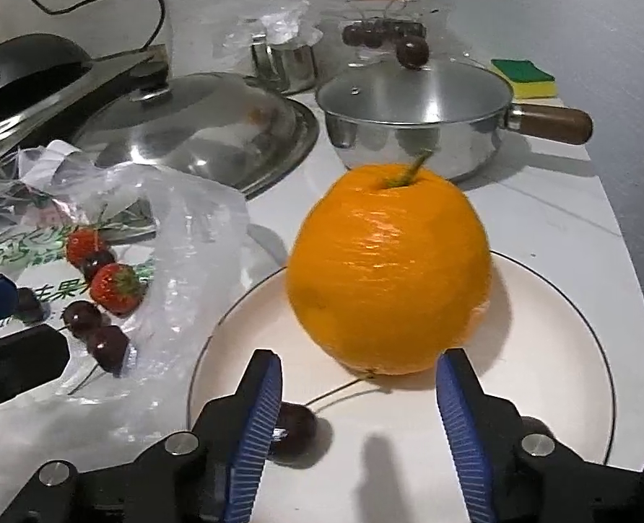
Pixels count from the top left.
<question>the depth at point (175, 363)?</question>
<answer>7.7 in</answer>
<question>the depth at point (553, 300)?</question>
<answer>7.8 in</answer>
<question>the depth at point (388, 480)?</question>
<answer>6.7 in</answer>
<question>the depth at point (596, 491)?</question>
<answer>2.5 in</answer>
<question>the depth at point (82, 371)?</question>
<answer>9.6 in</answer>
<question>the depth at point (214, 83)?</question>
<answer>17.1 in</answer>
